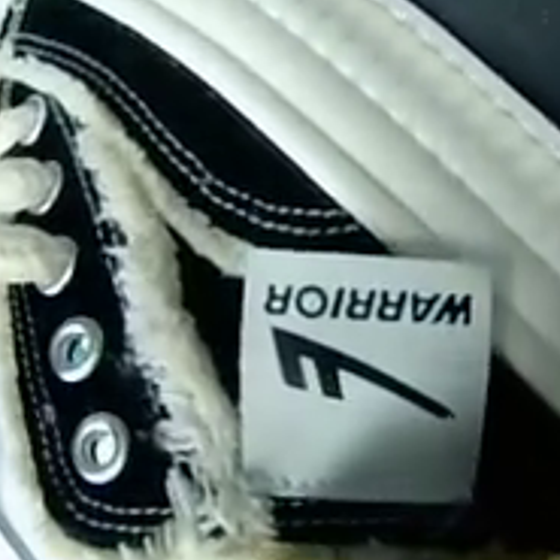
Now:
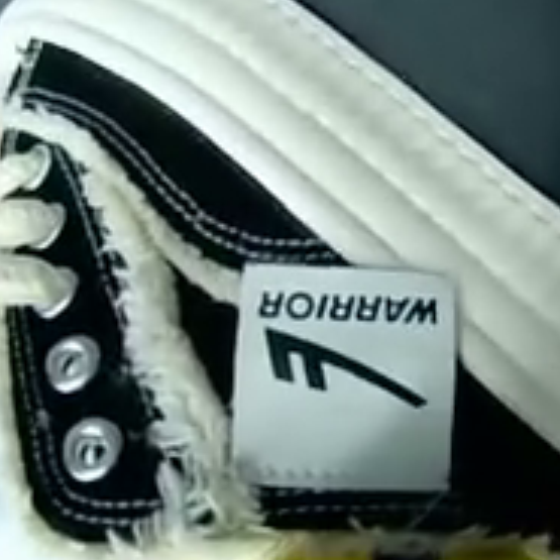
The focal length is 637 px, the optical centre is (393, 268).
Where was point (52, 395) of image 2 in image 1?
[58, 385]
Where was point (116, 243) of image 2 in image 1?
[114, 211]
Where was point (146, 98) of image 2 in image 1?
[145, 44]
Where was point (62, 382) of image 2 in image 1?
[66, 371]
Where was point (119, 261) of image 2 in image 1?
[118, 234]
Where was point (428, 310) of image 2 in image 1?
[460, 308]
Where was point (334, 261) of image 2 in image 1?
[356, 237]
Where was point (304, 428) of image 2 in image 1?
[318, 438]
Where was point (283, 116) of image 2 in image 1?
[297, 64]
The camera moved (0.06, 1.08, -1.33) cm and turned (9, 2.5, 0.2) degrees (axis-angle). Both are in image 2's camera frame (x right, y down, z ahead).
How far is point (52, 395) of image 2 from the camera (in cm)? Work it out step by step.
Match in image 1: (58, 385)
Lens distortion: too large to triangulate
Depth ~ 10.2 cm
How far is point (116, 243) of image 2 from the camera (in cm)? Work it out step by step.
Match in image 1: (114, 211)
Lens distortion: too large to triangulate
Depth ~ 11.3 cm
